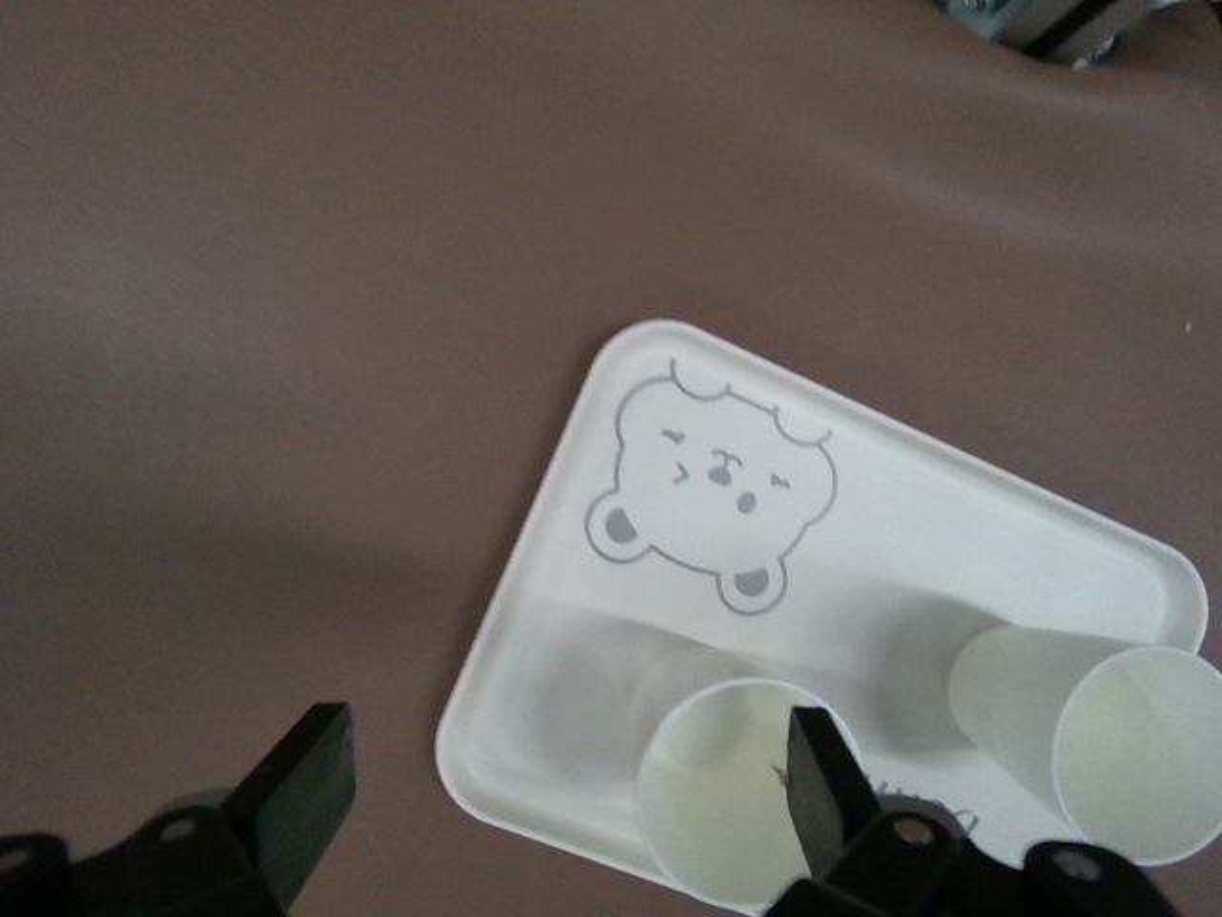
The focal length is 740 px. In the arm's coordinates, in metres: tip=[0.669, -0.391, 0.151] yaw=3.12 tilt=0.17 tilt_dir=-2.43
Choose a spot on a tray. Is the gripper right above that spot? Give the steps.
Tray: pixel (728, 505)
Going straight down, the gripper lands at: (549, 624)
Offset right in the picture ≈ 0.078 m
Offset up in the picture ≈ 0.049 m
Picture right, in the arm's axes = (cos(yaw), sin(yaw)) = (cos(3.12), sin(3.12)) = (-1.000, 0.022)
Picture up, in the arm's axes = (-sin(yaw), cos(yaw)) = (-0.022, -1.000)
Move = offset right × picture right + offset up × picture up = 0.078 × (-1.000, 0.022) + 0.049 × (-0.022, -1.000) = (-0.079, -0.047) m
Goal = tip + move = (0.669, -0.391) + (-0.079, -0.047) = (0.590, -0.438) m
Length of the move = √((-0.079)² + (-0.047)²) = 0.092 m
Lined up (within 0.02 m)? 0.092 ≥ 0.02, so no
